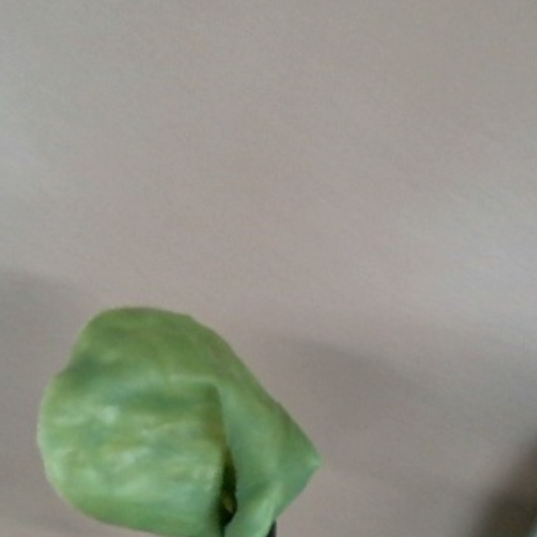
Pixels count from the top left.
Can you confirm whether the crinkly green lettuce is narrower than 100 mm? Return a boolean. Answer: True
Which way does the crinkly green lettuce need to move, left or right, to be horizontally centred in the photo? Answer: Right
